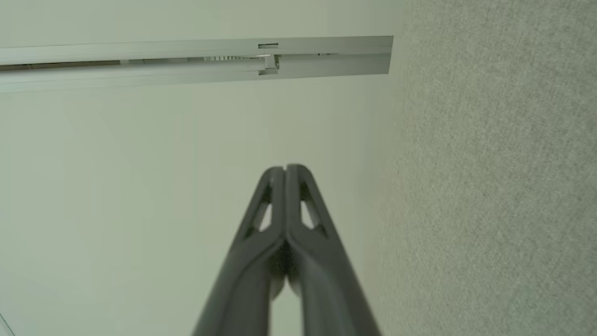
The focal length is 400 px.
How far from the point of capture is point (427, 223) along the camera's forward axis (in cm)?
32.1

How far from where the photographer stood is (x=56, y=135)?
0.777 meters

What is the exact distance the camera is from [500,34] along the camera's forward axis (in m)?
0.218

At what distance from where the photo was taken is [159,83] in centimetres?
72.8

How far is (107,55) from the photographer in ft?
2.246

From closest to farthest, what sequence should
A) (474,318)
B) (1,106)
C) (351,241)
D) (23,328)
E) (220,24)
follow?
1. (474,318)
2. (220,24)
3. (1,106)
4. (351,241)
5. (23,328)

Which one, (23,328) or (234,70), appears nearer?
(234,70)

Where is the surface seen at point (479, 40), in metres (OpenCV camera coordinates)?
(0.105, -0.074, 0.237)

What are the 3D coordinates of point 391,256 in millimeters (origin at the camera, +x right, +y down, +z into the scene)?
(93, 89, 417)

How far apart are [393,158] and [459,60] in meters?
0.155

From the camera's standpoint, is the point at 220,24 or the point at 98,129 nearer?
the point at 220,24

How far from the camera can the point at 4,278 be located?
0.997 metres

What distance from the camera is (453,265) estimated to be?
283 millimetres

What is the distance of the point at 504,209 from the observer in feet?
0.733

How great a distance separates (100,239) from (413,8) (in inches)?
34.86

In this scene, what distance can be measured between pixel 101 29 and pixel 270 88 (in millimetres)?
316

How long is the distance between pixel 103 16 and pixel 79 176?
0.364m

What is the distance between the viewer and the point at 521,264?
0.697 ft

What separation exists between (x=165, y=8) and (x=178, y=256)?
1.987ft

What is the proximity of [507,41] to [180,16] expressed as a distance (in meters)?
0.573

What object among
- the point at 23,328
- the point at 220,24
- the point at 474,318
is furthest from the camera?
the point at 23,328

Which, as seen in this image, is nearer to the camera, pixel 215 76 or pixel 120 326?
pixel 215 76

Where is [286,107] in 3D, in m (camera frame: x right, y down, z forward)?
(-0.024, -0.118, 0.787)
